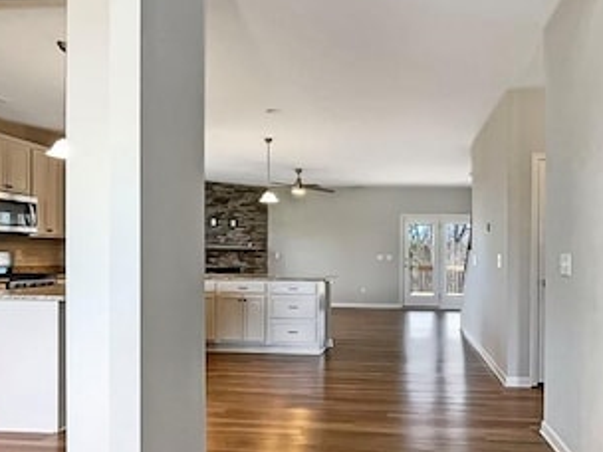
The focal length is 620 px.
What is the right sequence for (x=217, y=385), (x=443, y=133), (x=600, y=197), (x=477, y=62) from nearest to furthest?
1. (x=600, y=197)
2. (x=477, y=62)
3. (x=217, y=385)
4. (x=443, y=133)

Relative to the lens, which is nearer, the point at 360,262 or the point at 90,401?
the point at 90,401

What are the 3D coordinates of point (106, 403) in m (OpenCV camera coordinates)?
(-0.89, 0.82, 2.95)

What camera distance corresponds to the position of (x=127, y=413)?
220 cm

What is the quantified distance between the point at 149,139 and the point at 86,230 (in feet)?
2.77

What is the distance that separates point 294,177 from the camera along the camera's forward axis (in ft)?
37.0

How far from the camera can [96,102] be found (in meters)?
2.95

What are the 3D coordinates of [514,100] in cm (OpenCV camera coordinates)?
(177, -104, 505)

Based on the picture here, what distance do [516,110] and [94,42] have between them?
3.45m

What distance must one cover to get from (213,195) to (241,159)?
3.59 metres

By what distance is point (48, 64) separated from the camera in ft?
15.4

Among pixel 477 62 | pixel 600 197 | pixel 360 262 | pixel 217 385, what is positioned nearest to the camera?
pixel 600 197

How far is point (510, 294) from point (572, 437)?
2136 mm

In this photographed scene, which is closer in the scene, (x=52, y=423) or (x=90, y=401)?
(x=90, y=401)

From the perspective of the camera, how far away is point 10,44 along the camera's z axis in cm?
433

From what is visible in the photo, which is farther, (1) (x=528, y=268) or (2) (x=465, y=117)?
(2) (x=465, y=117)

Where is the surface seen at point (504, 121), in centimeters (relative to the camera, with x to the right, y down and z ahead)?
(178, -91, 532)

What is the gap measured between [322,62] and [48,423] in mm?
2932

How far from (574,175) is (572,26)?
76 centimetres

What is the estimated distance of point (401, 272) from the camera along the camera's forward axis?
491 inches

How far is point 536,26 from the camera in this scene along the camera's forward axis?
3634mm

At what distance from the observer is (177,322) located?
8.33 ft

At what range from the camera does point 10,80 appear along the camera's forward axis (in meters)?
5.20
